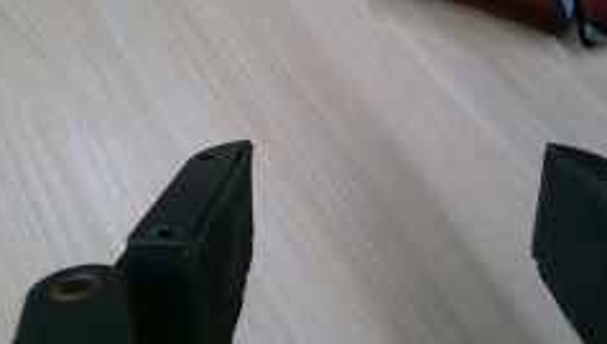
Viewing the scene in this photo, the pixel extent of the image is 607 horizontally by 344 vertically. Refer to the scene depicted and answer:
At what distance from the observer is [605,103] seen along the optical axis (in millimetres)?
163

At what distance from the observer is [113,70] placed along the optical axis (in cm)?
20.0

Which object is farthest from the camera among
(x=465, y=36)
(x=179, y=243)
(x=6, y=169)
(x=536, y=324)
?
(x=6, y=169)

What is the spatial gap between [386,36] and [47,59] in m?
0.12

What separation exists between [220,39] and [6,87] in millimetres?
81

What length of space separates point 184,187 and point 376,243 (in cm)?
9.3

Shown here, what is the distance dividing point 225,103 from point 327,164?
0.04m

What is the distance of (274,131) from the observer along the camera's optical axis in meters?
0.18

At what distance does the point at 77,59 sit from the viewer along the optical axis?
0.668ft

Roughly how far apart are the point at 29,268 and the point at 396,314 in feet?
0.39

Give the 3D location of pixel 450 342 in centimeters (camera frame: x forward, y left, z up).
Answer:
(15.7, -4.2, -4.8)

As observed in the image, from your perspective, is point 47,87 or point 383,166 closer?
point 383,166

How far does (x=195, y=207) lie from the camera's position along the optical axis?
0.08 meters

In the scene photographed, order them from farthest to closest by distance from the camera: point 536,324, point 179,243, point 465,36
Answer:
point 465,36 > point 536,324 > point 179,243

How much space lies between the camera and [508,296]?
15.7cm

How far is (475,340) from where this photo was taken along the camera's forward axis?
0.16 m

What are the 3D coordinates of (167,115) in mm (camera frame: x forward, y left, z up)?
(191, 46, 19)

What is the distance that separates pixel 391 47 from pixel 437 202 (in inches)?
2.12

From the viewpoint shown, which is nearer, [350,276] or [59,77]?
[350,276]

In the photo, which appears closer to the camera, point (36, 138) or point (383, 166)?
point (383, 166)

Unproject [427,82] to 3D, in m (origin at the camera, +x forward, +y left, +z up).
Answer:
(0.176, -0.040, 0.029)

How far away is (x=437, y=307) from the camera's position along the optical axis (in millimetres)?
160

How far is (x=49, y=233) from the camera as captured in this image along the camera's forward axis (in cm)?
19.0
